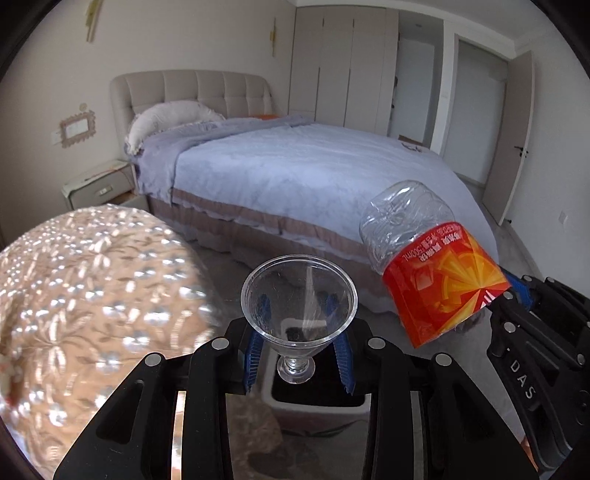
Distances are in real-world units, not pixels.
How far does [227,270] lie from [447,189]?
1011mm

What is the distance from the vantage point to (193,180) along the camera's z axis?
90.9 centimetres

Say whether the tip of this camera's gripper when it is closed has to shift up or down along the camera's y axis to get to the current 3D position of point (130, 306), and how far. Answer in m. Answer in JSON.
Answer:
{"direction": "down", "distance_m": 0.024}

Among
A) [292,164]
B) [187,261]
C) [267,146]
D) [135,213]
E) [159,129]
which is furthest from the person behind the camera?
[159,129]

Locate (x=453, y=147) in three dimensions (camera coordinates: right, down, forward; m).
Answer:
(2.621, -1.663, 2.831)

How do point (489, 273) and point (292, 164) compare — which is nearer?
point (489, 273)

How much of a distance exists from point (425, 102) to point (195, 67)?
3535 mm

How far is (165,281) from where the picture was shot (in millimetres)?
212

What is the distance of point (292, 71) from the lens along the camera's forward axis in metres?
2.65

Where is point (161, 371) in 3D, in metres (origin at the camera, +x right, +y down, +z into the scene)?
(-0.043, 0.040, 0.056)

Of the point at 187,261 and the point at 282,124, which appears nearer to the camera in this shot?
the point at 187,261

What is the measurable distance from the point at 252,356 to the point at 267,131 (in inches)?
59.51

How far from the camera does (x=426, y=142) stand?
3.08 meters

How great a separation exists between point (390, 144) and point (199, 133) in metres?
1.30

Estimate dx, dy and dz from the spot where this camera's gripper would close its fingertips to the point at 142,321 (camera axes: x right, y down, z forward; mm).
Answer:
(-141, 33, 36)

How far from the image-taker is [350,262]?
2.404 ft

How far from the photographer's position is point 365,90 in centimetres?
242.2

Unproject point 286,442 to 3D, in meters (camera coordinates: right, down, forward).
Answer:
(-0.026, 0.531, 0.447)

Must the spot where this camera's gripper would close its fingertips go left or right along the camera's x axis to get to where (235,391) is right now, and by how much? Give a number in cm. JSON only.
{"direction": "left", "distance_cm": 2.0}

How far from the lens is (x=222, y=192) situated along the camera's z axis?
859 mm

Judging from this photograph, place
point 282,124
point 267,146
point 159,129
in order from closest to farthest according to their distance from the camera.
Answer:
point 267,146 → point 159,129 → point 282,124

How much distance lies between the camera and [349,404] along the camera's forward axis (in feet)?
1.12

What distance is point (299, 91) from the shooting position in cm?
280.2

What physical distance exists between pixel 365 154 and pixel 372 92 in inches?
89.62

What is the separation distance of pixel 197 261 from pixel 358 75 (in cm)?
327.6

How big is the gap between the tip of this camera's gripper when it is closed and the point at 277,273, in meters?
0.04

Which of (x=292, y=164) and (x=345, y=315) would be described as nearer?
(x=345, y=315)
